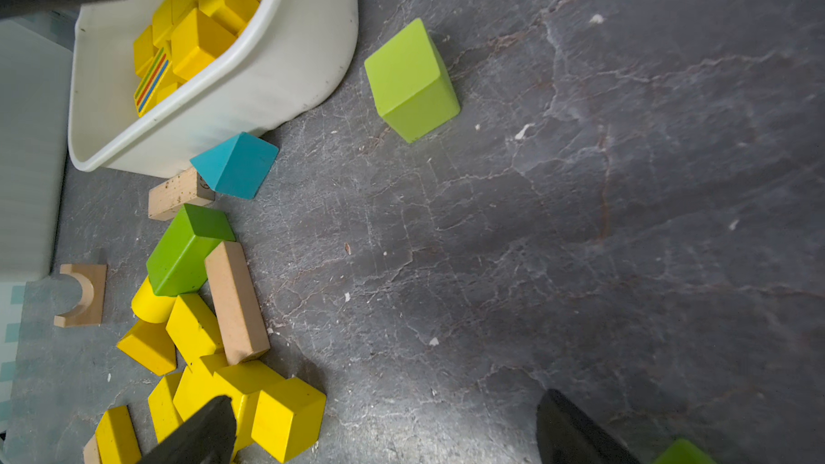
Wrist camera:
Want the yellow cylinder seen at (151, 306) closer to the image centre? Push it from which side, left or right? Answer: left
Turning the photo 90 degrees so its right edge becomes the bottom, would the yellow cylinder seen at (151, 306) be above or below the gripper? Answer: above
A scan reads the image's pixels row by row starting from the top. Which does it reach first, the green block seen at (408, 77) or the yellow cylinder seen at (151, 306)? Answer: the green block
